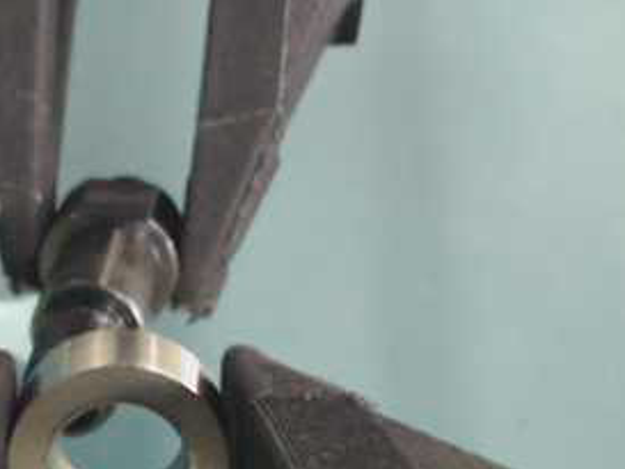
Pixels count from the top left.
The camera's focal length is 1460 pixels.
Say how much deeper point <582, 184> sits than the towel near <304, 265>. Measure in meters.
I can't find the towel in this picture.
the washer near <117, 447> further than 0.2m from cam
Yes.
